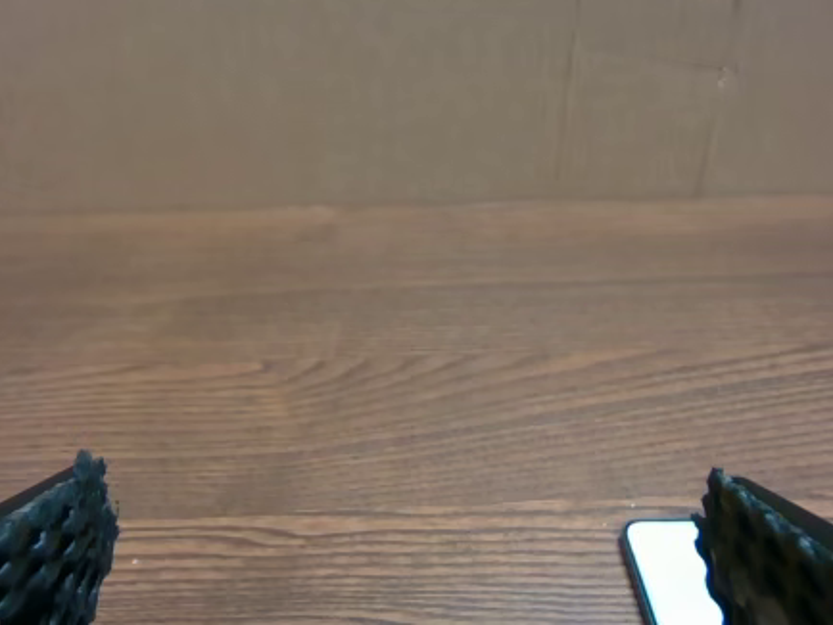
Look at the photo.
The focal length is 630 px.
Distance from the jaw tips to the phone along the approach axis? 116 millimetres
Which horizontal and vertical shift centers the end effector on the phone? 109 millimetres to the right; 153 millimetres down
